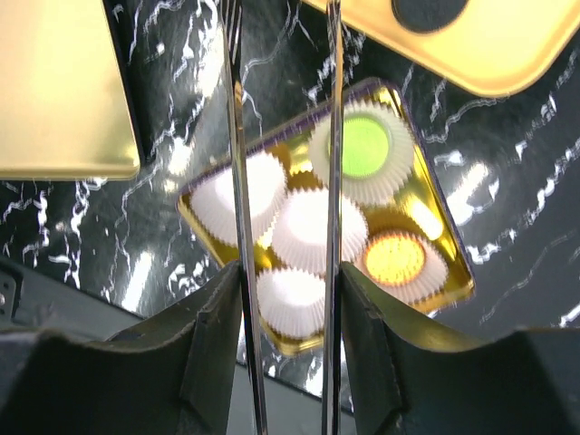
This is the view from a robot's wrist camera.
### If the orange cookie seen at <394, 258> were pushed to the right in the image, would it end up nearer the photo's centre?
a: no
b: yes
a: no

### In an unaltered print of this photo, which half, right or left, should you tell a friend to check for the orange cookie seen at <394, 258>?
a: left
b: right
b: right

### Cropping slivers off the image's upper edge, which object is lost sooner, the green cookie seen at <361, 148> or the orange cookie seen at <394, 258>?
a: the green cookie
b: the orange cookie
a: the green cookie

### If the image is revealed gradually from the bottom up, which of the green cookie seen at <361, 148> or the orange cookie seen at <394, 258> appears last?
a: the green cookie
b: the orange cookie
a: the green cookie

